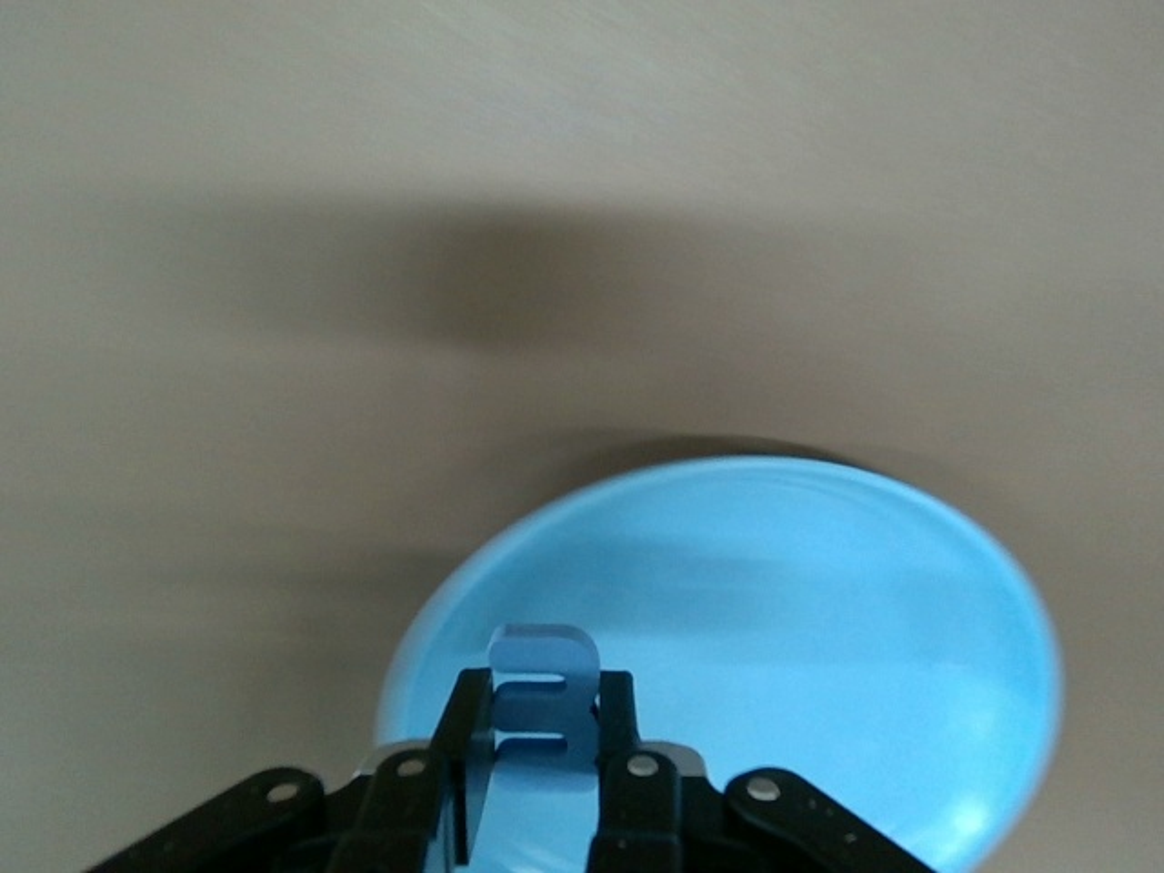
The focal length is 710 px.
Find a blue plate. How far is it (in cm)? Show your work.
Position in the image: (810, 619)
Opposite edges: (461, 568), (1058, 707)
Apparent size = √((1058 − 461)² + (707 − 568)²) = 613 px
True size ≈ 18.0 cm
Depth = focal length × true size / apparent size = 710 × 18.0 / 613 = 20.8 cm
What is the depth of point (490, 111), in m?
0.166
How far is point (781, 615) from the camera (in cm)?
21.5
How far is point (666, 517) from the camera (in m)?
0.196
